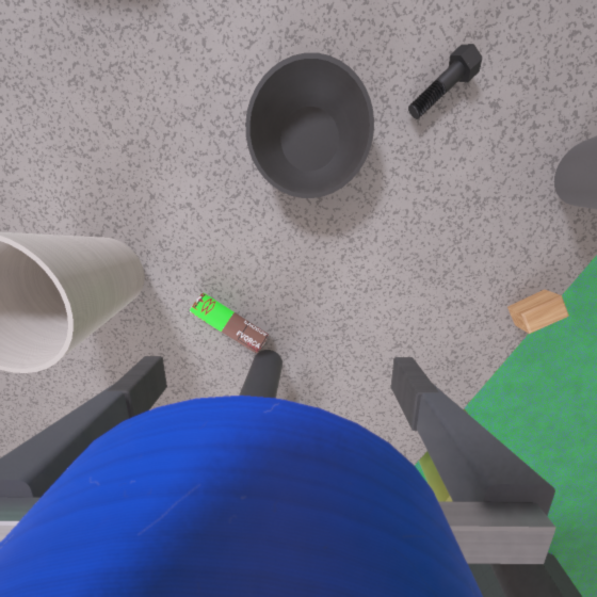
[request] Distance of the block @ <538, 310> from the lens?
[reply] 231 mm
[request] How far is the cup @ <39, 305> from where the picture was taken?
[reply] 226 mm
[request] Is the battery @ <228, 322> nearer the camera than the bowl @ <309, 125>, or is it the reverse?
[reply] the bowl
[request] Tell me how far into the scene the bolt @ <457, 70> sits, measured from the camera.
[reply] 191 mm
